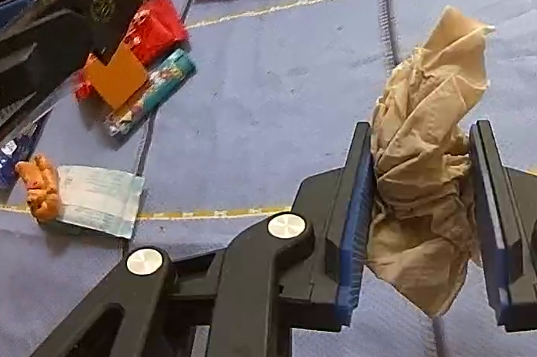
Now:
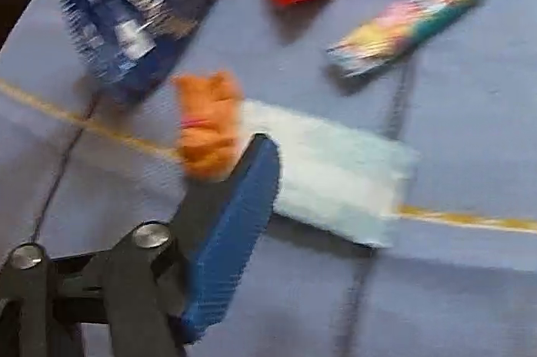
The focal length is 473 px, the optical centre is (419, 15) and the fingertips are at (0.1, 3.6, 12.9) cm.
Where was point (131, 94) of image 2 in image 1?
[8, 179]
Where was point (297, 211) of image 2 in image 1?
[86, 222]
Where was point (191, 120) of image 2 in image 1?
[30, 186]
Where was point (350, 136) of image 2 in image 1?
[110, 174]
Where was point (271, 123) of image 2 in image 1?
[72, 175]
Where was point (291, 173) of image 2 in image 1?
[80, 201]
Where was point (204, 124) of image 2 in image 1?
[37, 185]
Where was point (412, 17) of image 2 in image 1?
[146, 93]
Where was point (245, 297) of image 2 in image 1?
[71, 283]
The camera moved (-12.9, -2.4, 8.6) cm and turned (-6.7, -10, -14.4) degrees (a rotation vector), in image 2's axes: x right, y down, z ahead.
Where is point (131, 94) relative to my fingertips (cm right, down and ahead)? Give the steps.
Match in image 1: (8, 179)
Lens distortion: too large to triangulate
Depth by eye ~ 20.4 cm
Right of the camera ~ -14.5 cm
Down from the camera ~ 4.0 cm
Offset = (right, down, depth) - fingertips = (-14.5, 4.0, 20.4) - (0.1, 3.6, 12.9) = (-14.6, 0.4, 7.5) cm
Between the fingers? no
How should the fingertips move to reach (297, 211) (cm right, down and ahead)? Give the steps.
Match in image 1: (86, 222)
Lens distortion: too large to triangulate
Depth by eye ~ 16.0 cm
Right of the camera ~ -4.5 cm
Down from the camera ~ 7.3 cm
Offset = (right, down, depth) - fingertips = (-4.5, 7.3, 16.0) - (0.1, 3.6, 12.9) = (-4.6, 3.7, 3.1) cm
Between the fingers? no
